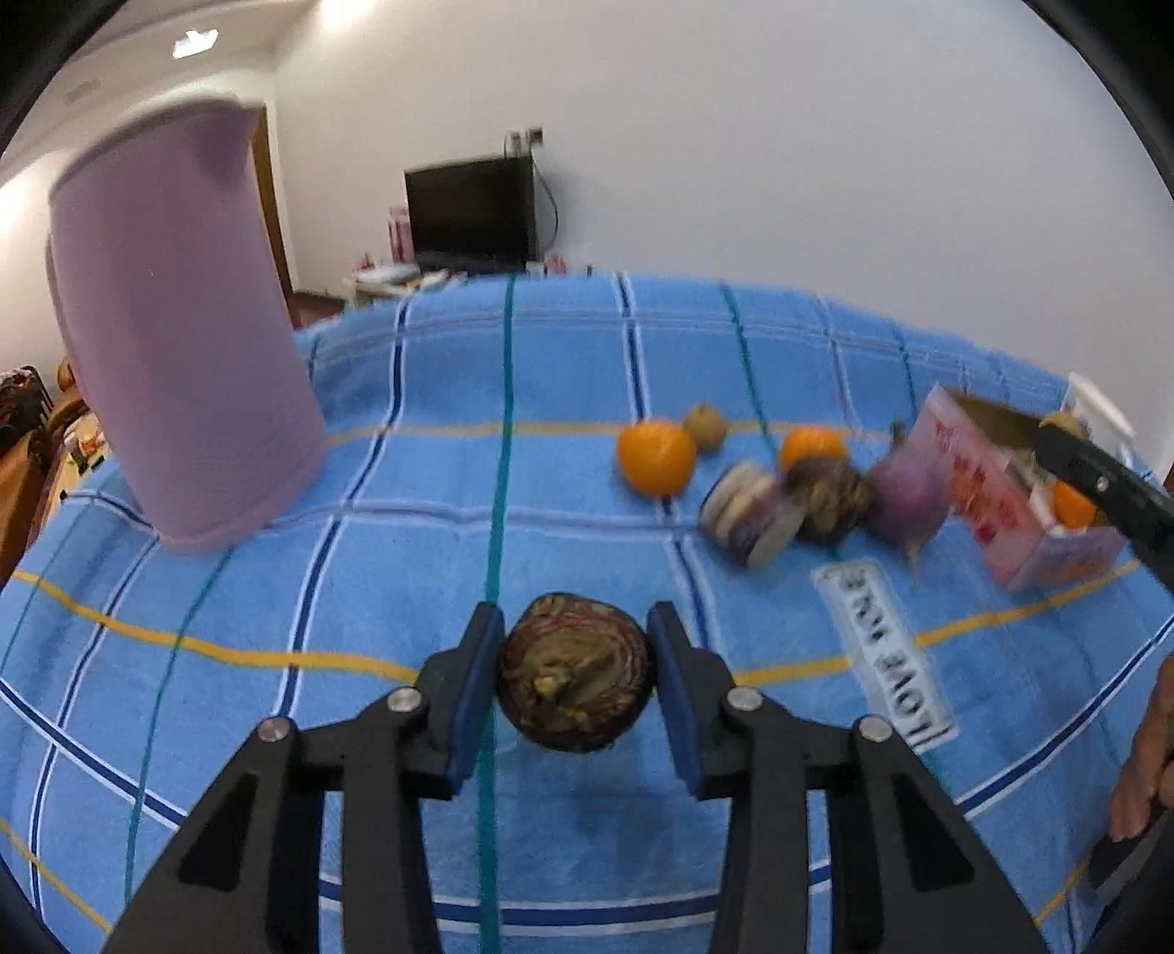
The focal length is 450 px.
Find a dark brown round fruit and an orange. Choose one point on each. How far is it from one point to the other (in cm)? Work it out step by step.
Dark brown round fruit: pixel (577, 674), depth ≈ 9.7 cm
Orange: pixel (654, 452), depth ≈ 20.7 cm
Gap in the image plane ≈ 7.2 cm
Depth gap = 20.7 − 9.7 = 11.0 cm
Distance = √(gap in the image plane² + depth gap²) = √(7.2² + 11.0²) = 13.1 cm
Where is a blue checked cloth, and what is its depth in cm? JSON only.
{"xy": [478, 405], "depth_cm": 27.1}
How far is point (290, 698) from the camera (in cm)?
12.8
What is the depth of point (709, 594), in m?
0.17
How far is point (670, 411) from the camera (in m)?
0.27
